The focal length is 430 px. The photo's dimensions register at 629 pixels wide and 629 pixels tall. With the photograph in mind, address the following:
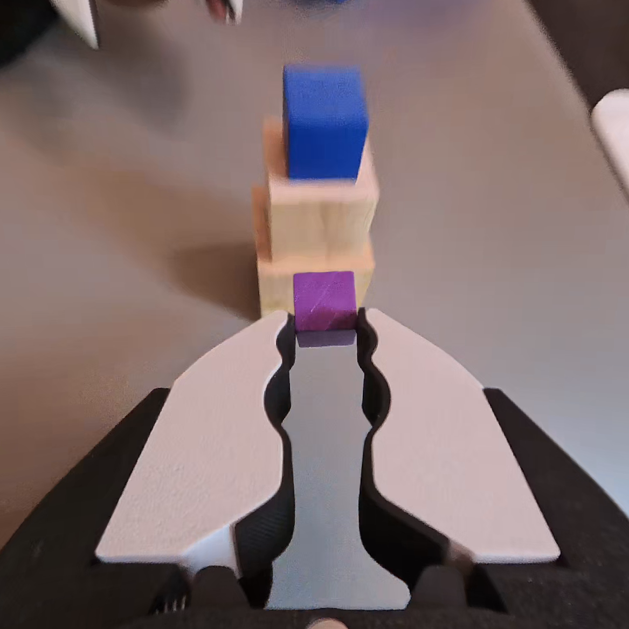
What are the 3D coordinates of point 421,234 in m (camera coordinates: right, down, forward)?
(0.067, -0.048, 0.266)

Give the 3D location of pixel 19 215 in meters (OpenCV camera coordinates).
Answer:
(-0.162, -0.054, 0.252)

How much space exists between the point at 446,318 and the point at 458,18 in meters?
0.28

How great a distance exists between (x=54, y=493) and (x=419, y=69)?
1.176ft

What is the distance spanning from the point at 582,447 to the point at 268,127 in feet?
0.69

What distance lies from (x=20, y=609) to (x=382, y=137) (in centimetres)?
30.3

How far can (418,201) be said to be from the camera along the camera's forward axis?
277mm

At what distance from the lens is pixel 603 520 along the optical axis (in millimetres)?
64

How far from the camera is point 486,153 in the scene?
30.0cm

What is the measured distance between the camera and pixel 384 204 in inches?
10.81

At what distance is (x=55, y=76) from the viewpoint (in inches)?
11.95

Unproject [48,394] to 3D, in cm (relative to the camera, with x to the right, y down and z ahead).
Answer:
(-12.5, 3.9, 20.9)

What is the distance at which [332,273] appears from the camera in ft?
0.46

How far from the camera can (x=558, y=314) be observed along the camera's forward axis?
247 mm

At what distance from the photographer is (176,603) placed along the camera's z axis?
0.200 ft

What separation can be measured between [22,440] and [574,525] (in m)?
0.22

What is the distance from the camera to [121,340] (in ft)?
0.73
